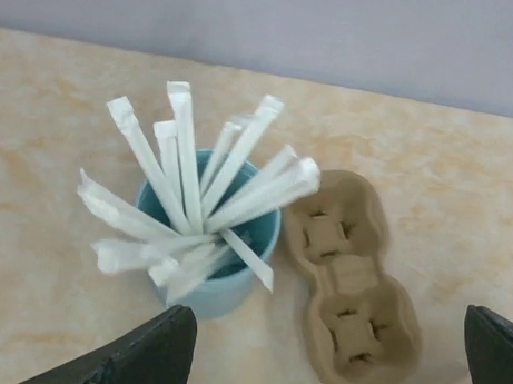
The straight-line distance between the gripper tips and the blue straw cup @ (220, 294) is 9.6 in.
